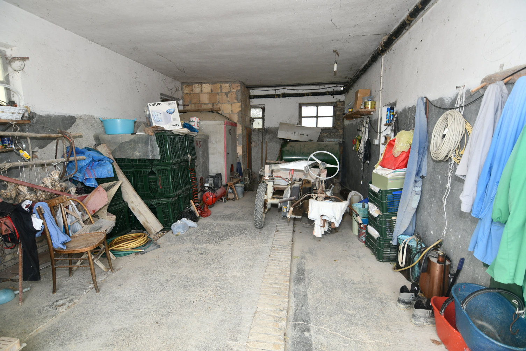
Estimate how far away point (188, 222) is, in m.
4.379
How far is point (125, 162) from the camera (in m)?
4.211
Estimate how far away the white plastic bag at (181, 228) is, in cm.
414.5
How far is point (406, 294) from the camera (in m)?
2.332
